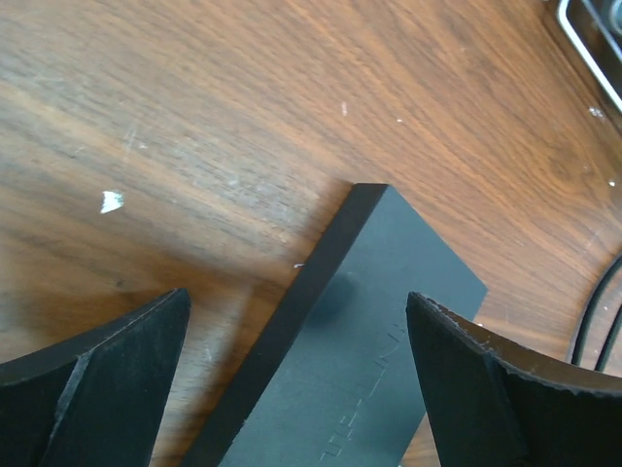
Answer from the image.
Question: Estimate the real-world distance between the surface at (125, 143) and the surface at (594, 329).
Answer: 41.4 centimetres.

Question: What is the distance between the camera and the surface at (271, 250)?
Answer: 17.0 centimetres.

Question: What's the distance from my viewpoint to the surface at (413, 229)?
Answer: 17.8 centimetres.

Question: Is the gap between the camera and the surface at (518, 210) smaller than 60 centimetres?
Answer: Yes.

